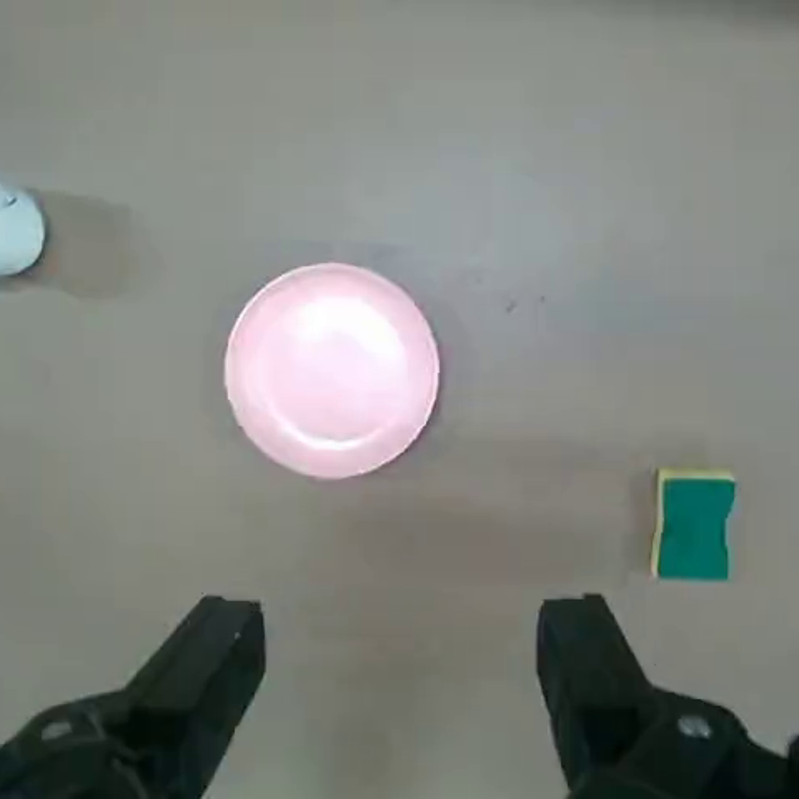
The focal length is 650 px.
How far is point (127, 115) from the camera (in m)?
0.600
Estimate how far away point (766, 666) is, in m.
0.653
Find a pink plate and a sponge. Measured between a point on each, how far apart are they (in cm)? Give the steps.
Pink plate: at (332, 350), depth ≈ 62.1 cm
Sponge: at (694, 500), depth ≈ 60.0 cm
Offset in the image plane ≈ 37.0 cm
Depth offset = 62.1 - 60.0 = 2.1 cm
Distance = √(offset in the image plane² + depth offset²) = √(37.0² + 2.1²) = 37.1 cm
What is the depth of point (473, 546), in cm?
64.4
